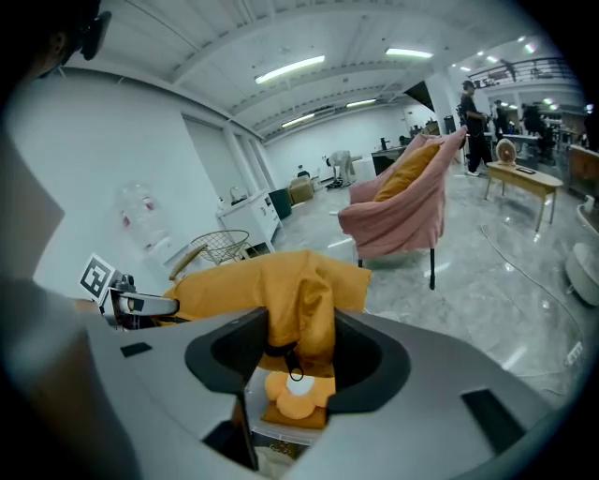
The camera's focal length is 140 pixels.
1. Locate the pink armchair and estimate the distance from the camera (m). (Use "NOT_FOUND" if it's out of view.)
(402,205), 0.52 m
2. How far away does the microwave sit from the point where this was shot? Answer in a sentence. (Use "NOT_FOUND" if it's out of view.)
NOT_FOUND
